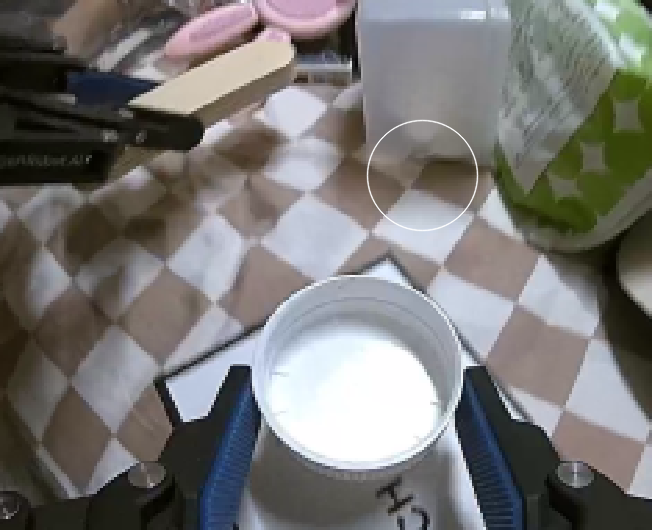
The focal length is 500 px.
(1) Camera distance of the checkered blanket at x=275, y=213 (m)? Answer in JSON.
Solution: {"answer_m": 0.247}
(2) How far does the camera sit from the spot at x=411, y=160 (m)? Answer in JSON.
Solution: {"answer_m": 0.262}
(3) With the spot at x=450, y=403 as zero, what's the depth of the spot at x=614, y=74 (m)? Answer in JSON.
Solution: {"answer_m": 0.055}
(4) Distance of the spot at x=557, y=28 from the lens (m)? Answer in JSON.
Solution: {"answer_m": 0.201}
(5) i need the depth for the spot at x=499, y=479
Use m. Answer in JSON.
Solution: {"answer_m": 0.082}
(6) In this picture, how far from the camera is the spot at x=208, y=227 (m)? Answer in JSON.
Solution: {"answer_m": 0.247}
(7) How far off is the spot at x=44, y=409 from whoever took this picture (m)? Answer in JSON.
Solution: {"answer_m": 0.203}
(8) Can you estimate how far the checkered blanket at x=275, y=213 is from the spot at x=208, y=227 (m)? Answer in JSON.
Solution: {"answer_m": 0.034}
